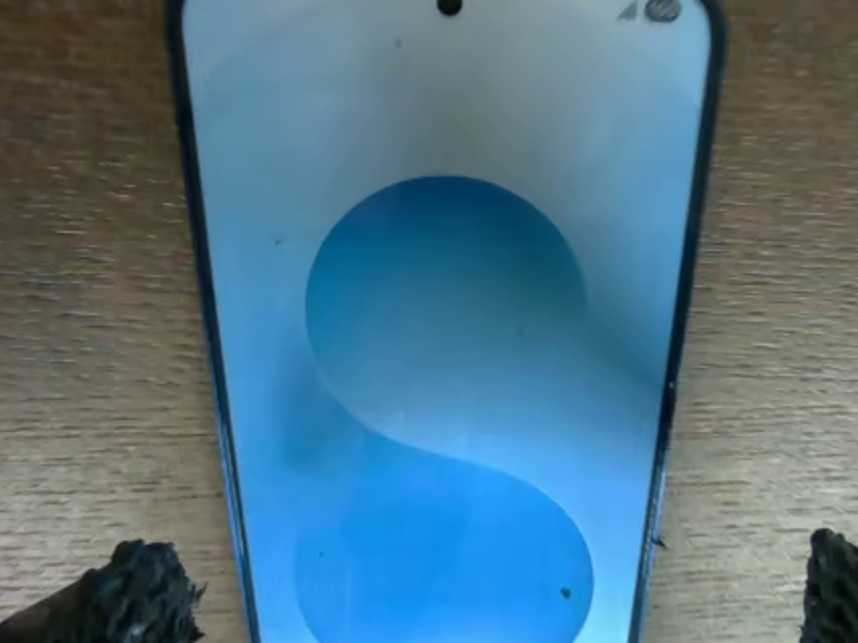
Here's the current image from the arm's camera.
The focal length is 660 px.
- sideways and vertical correction to aim the gripper at the phone in cm?
= left 0.8, up 5.8
- What distance is the phone from the camera at in cm? Digits only.
= 9.6
